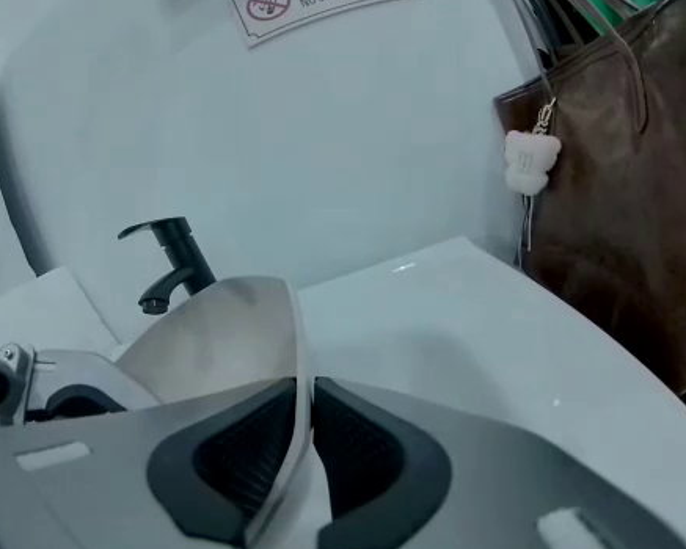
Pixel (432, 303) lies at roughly 248 mm from the camera.
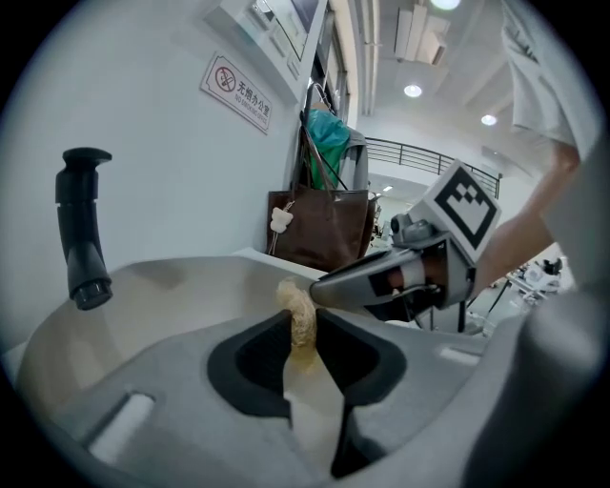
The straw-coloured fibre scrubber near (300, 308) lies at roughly 108 mm from the camera.
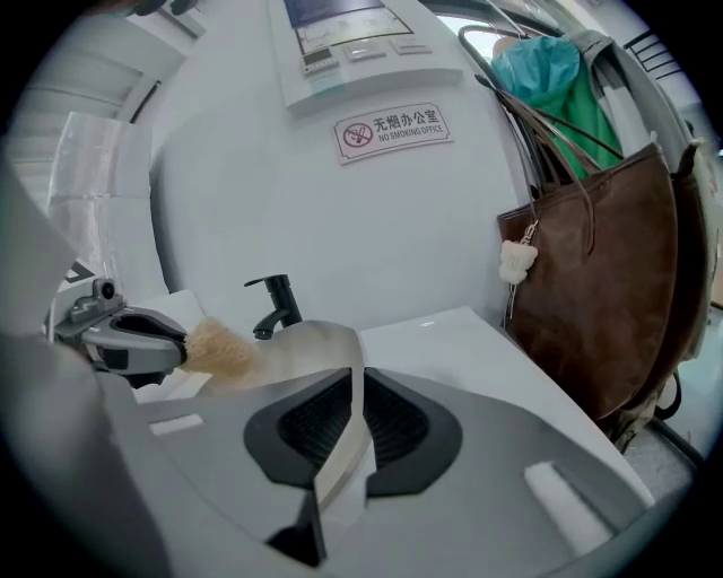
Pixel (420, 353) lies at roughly 262 mm from the camera.
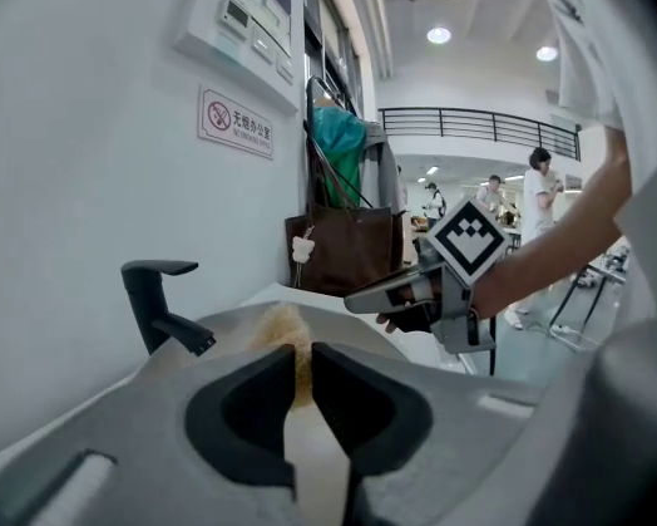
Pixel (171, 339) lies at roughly 173 mm from the camera.
